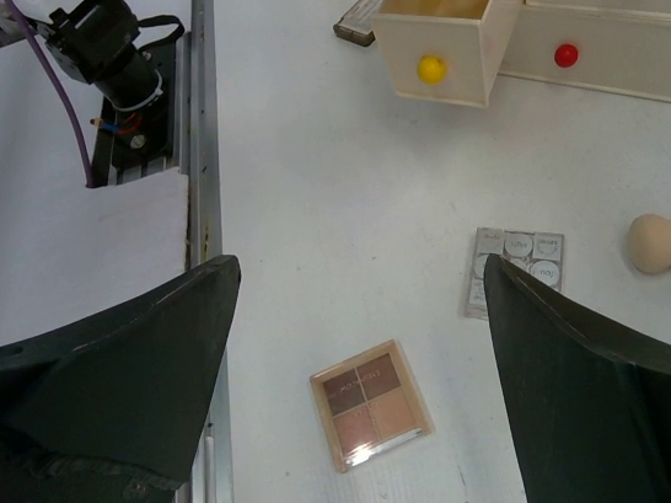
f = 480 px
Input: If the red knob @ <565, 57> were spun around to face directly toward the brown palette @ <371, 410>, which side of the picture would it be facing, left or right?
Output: left
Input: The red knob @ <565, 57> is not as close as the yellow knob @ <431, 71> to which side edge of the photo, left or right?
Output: left
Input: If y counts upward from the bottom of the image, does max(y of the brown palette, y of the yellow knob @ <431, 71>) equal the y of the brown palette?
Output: no
